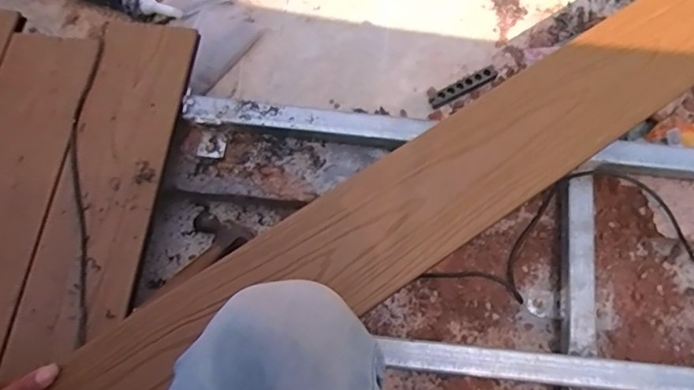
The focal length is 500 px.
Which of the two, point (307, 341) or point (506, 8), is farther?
point (506, 8)

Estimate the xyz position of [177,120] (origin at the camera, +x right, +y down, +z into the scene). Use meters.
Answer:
(-0.257, -0.116, 0.792)

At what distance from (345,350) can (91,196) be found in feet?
1.737

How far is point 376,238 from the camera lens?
0.568 metres

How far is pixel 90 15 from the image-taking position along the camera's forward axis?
0.952m

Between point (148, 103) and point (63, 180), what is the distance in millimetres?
158

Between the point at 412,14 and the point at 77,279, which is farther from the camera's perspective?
the point at 412,14

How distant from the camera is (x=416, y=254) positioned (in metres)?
0.560

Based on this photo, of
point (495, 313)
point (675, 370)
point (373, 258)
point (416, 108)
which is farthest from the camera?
point (416, 108)

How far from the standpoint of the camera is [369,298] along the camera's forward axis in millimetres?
553

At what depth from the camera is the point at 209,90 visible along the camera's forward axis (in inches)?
35.53

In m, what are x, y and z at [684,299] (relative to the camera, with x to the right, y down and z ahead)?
(0.549, 0.170, 0.762)

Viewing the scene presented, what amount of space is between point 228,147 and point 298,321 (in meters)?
0.524

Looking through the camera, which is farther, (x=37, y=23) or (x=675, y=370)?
(x=37, y=23)

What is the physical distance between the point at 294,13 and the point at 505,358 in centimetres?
70.9

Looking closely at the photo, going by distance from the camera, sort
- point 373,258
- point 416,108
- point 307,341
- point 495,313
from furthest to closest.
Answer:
1. point 416,108
2. point 495,313
3. point 373,258
4. point 307,341

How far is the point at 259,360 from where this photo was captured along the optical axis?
12.99 inches

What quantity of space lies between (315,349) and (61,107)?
24.37 inches

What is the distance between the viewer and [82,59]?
80.4 cm

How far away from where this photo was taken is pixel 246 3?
952 mm

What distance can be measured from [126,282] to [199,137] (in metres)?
0.249

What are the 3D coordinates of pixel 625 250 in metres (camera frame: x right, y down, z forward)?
(0.463, 0.092, 0.783)

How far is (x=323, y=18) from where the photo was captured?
94.7 cm
